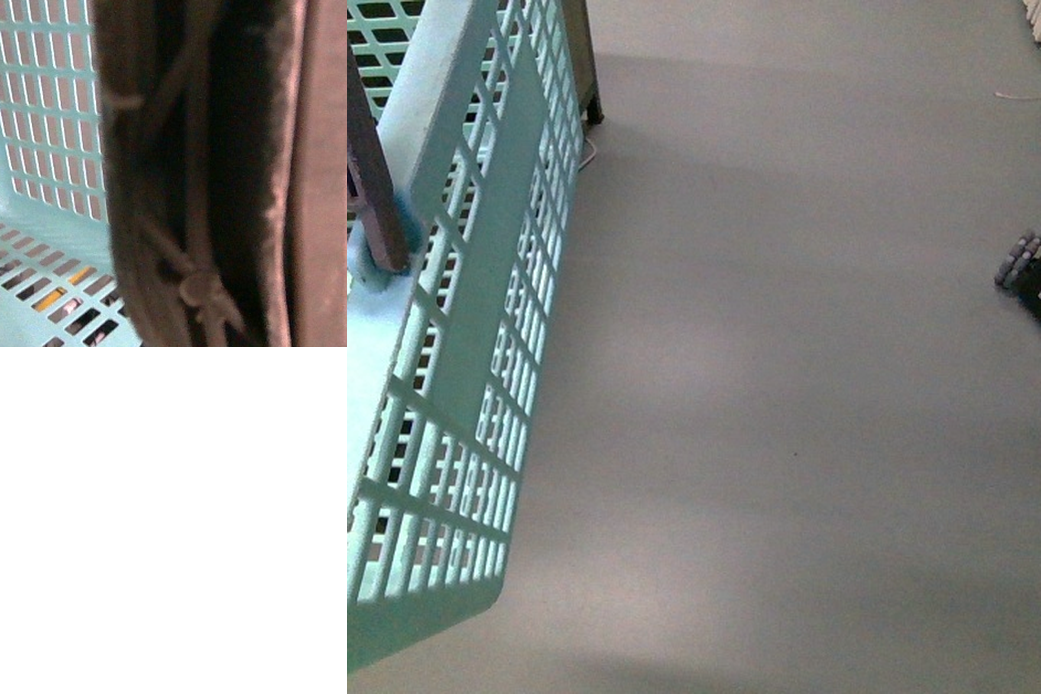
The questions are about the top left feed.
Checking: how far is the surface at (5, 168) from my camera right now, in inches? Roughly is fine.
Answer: About 14 in.
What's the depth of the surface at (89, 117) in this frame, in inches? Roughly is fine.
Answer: About 12 in.
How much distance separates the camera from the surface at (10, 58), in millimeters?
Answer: About 306 mm.
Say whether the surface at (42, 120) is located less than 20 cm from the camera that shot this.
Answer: Nope.
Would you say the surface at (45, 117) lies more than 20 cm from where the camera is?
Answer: Yep.
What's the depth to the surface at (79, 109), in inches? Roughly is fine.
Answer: About 12 in.
